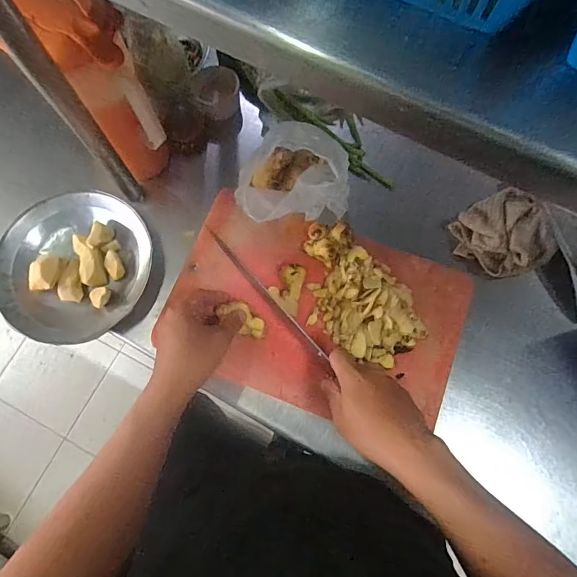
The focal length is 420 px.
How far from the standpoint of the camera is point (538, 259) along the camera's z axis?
52.8 cm

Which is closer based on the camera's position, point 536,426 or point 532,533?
point 532,533

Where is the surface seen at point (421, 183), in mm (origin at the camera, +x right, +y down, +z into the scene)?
(187, -148, 586)

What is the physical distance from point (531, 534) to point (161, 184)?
57.4cm

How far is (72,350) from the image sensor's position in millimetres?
1278

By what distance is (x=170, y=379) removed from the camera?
0.393m

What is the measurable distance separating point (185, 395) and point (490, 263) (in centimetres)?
41.2

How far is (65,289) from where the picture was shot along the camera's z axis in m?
0.520

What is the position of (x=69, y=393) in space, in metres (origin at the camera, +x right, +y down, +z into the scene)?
(-0.673, 0.323, 1.281)

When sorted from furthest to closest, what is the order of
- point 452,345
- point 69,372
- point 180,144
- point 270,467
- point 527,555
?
point 69,372 > point 180,144 > point 452,345 > point 270,467 > point 527,555

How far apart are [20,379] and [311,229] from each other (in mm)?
1184

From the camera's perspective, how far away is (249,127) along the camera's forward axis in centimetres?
61.2

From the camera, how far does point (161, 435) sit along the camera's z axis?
1.245ft

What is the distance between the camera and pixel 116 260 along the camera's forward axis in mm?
541

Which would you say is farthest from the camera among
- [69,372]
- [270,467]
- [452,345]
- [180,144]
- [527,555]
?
[69,372]

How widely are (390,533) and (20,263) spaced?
53.2 cm

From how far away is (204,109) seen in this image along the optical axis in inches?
23.76

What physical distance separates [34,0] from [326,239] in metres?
0.374

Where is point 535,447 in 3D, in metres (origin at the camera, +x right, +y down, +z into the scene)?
(0.296, 0.190, 0.498)

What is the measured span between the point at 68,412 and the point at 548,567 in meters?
1.306

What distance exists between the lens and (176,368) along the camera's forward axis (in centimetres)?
40.1

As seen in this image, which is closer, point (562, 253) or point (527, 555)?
point (527, 555)

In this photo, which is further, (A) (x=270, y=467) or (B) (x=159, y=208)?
(B) (x=159, y=208)
